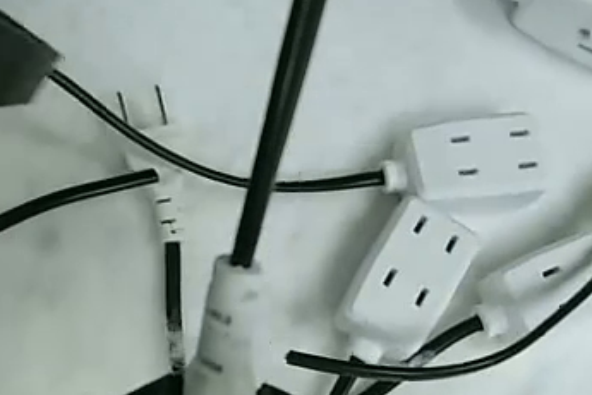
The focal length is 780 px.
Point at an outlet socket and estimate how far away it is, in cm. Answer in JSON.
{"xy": [476, 160], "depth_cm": 26.9}
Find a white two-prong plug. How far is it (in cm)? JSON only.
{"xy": [218, 328], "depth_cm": 12.1}
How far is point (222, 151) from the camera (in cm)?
27.5
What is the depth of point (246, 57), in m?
0.288
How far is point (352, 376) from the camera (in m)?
0.248
